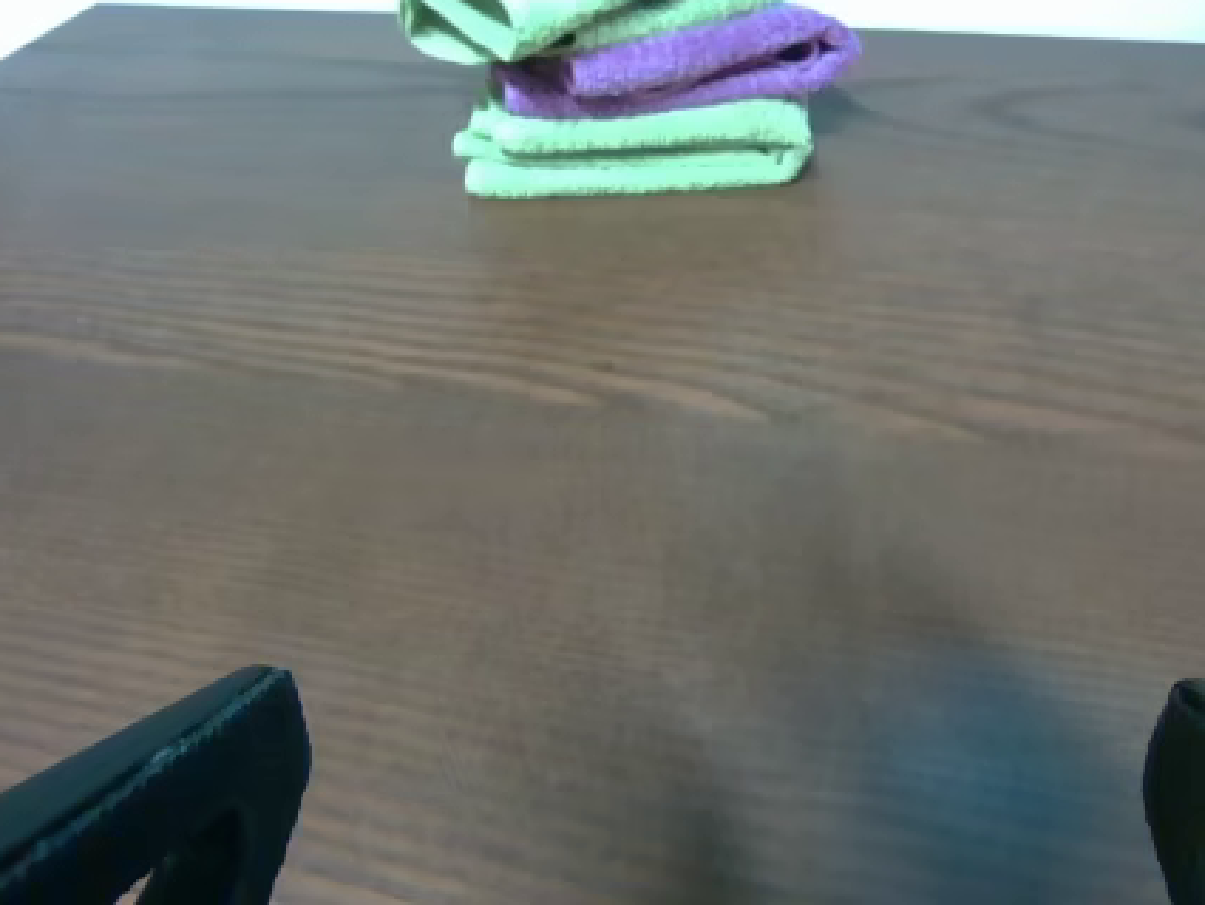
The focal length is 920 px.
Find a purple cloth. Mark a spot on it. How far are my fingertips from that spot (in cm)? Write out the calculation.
Where the fingertips would meet: pixel (709, 721), depth ~ 9.5 cm
Purple cloth: pixel (772, 52), depth ~ 41.2 cm
Ahead = object depth - fingertip depth = 41.2 - 9.5 = 31.7 cm
Right of the fingertips ~ 2.5 cm
Down from the fingertips ~ -18.7 cm
Distance = sqrt(ahead**2 + right**2 + down**2) = sqrt(31.7**2 + 2.5**2 + (-18.7)**2) = 36.9 cm
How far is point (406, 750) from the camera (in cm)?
23.7
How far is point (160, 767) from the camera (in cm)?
7.3
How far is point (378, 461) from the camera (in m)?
0.312
